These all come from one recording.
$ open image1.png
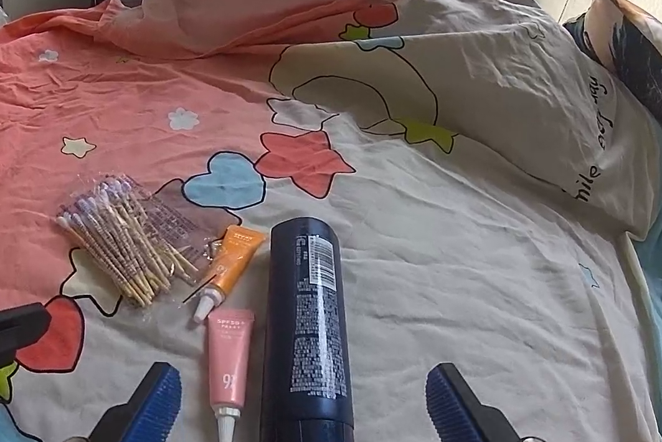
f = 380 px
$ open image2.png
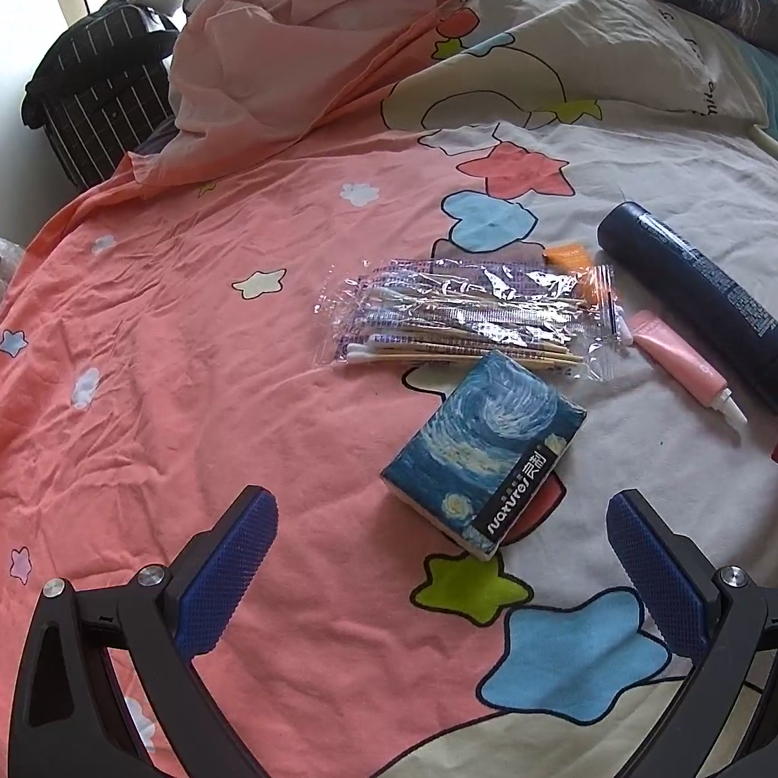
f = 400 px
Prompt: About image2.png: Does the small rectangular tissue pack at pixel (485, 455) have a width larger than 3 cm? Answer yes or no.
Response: Yes.

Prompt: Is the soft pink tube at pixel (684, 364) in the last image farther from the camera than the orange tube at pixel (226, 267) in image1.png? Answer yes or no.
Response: No.

